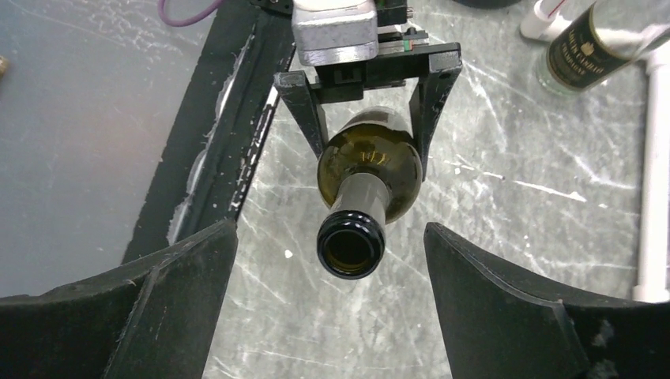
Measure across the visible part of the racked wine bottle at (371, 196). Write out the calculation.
Physical span ~ 6.6 cm
Edge pixels: (318, 167), (402, 214)
Apparent span = sqrt((402 - 318)**2 + (214 - 167)**2) = 96 px
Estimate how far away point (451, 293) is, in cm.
11.2
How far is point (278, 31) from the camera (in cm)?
48.1
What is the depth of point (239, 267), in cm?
42.2
